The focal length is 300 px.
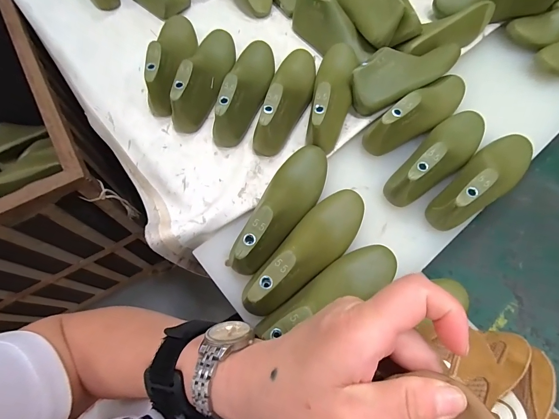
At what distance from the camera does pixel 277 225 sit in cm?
41.2

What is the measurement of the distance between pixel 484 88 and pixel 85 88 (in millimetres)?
769

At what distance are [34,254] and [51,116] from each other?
0.923 feet

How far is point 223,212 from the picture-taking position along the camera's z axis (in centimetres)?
45.8

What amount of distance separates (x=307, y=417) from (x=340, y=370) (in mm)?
26

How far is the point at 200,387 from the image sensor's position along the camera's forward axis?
0.167 m

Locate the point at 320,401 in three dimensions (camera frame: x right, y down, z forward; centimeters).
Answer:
(1.8, 8.3, 13.1)

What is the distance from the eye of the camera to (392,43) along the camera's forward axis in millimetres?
571

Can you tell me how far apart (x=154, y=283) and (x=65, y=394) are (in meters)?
0.972

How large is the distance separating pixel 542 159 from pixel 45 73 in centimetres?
100.7

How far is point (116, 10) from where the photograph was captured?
647 millimetres

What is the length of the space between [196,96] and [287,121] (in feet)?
0.517

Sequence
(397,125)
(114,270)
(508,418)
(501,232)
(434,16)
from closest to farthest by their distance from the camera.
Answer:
1. (508,418)
2. (397,125)
3. (501,232)
4. (434,16)
5. (114,270)

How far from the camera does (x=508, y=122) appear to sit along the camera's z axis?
56.8 centimetres

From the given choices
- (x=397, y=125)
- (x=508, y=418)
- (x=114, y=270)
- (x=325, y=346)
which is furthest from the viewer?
(x=114, y=270)

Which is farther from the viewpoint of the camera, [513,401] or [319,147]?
[319,147]

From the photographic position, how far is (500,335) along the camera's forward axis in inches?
14.00

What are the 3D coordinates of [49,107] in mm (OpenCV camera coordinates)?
(-426, -188, 559)

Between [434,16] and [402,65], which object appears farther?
[434,16]

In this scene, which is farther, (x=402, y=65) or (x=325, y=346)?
(x=402, y=65)

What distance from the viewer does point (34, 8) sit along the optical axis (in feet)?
2.083

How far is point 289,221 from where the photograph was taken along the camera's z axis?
1.420 feet

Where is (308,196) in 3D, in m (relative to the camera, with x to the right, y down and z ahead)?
(0.044, -0.020, 0.461)
